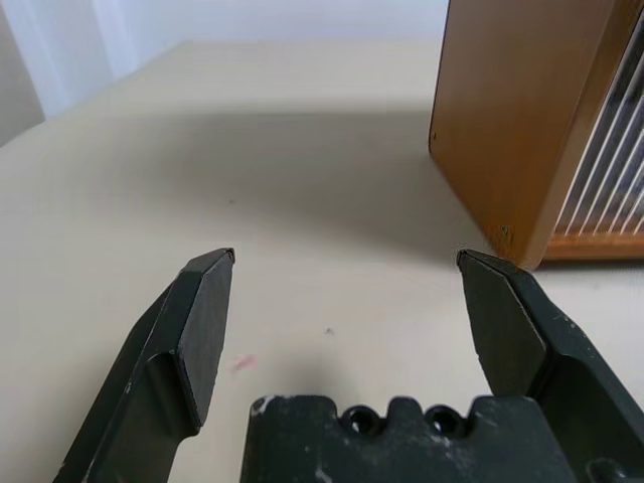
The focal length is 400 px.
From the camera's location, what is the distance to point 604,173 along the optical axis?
0.180 metres

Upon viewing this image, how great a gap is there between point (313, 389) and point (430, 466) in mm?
87

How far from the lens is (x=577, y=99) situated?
0.154 metres

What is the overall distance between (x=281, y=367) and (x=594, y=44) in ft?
0.550

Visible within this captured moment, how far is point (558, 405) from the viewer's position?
6.9cm

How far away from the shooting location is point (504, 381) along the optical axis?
8.0 cm

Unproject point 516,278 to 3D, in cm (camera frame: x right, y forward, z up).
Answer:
(4.2, 8.4, -0.8)

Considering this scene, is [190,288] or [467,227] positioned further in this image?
[467,227]

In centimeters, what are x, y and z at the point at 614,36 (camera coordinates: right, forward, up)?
(10.5, 13.9, 7.4)

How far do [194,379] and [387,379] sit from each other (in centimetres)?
8.6

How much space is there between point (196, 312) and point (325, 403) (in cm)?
3.1

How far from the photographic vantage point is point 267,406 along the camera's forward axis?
6.1 cm

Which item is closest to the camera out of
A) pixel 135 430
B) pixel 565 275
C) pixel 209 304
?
pixel 135 430

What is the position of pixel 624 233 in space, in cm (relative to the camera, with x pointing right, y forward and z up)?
(15.6, 19.8, 0.4)

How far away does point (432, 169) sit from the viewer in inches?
11.38

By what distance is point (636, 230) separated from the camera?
198 mm

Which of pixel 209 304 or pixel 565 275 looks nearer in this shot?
pixel 209 304

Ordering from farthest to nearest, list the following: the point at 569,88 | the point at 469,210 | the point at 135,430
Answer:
the point at 469,210
the point at 569,88
the point at 135,430

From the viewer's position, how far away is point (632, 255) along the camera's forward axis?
200 mm

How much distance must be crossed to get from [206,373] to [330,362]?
7.7cm

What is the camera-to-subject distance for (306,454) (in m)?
0.056

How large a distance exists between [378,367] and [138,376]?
0.100 meters

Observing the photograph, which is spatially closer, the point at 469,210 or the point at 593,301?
the point at 593,301
